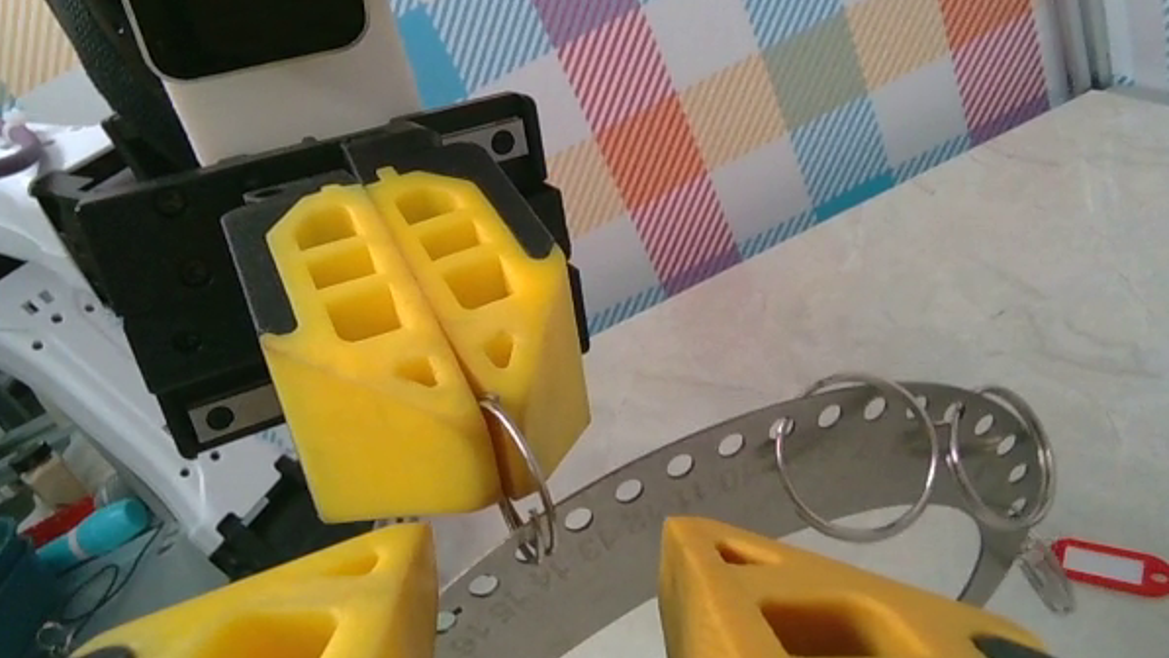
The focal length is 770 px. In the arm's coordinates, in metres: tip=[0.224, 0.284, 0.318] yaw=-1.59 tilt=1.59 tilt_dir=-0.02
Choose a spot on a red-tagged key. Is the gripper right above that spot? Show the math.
Red-tagged key: pixel (1115, 568)
Where the gripper would land: below the image
Offset right in the image: about 0.162 m
Offset up in the image: about 0.195 m
Image right, in the arm's axes = (cos(yaw), sin(yaw)) = (cos(-1.59), sin(-1.59)) = (-0.019, -1.000)
Image up, in the arm's axes = (-sin(yaw), cos(yaw)) = (1.000, -0.019)
Move = offset right * image right + offset up * image up = 0.162 * (-0.019, -1.000) + 0.195 * (1.000, -0.019) = (0.192, -0.166) m
Target = tip + move = (0.224, 0.284) + (0.192, -0.166) = (0.416, 0.118) m
Distance to move = sqrt(0.192^2 + (-0.166)^2) = 0.254 m
Lined up (within 0.02 m)? 0.254 >= 0.02, so no
